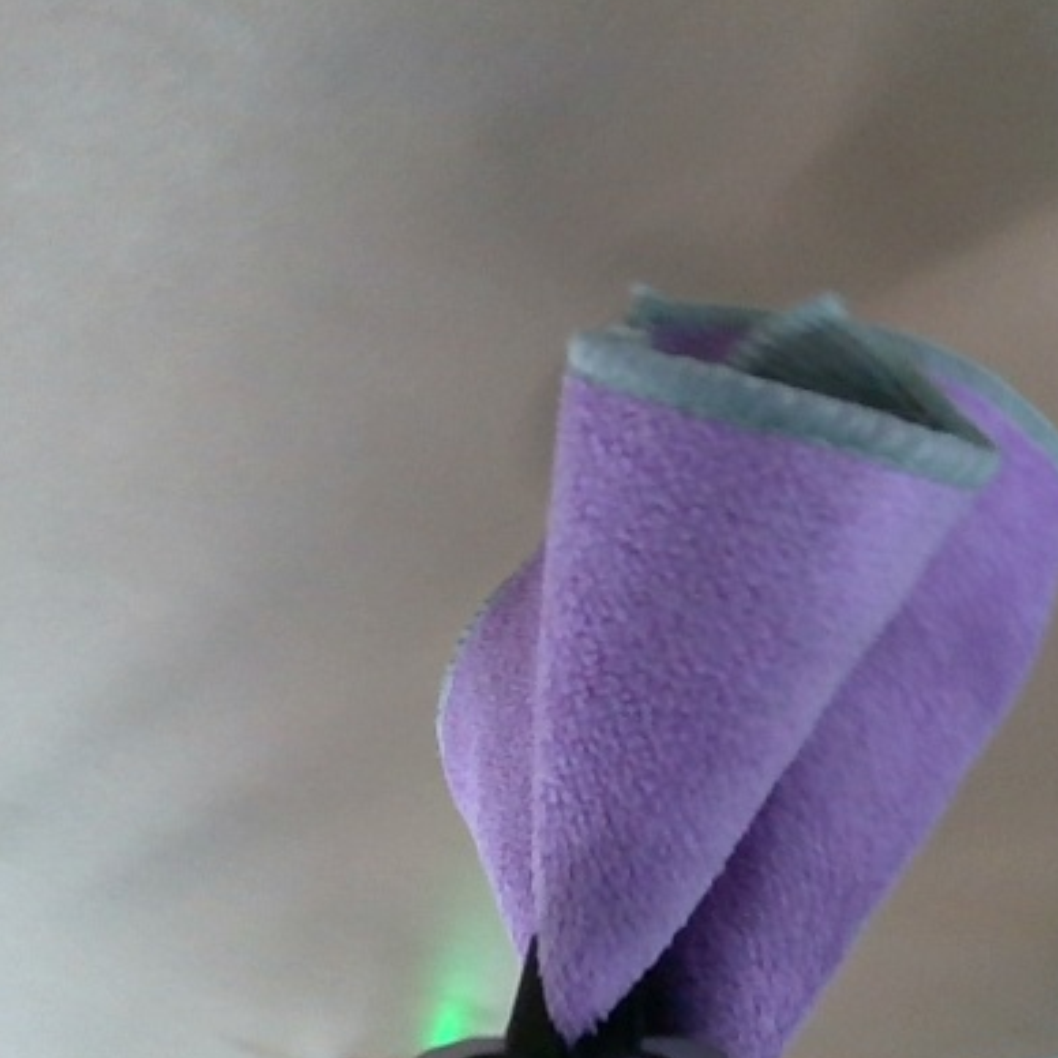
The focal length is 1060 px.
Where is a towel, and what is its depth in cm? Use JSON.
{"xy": [764, 642], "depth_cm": 12.5}
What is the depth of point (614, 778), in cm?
12.8
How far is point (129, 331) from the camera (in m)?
0.359
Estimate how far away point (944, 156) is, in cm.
28.8
